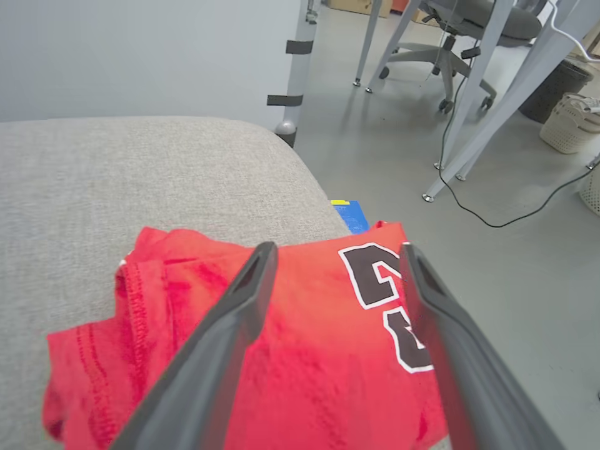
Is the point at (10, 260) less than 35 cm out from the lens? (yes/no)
Yes

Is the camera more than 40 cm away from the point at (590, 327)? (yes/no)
Yes

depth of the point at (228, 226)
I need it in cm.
27.0 cm

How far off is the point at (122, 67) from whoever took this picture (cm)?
45.1 cm

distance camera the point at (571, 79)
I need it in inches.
55.9 in

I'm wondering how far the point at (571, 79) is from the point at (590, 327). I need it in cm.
136.0 cm

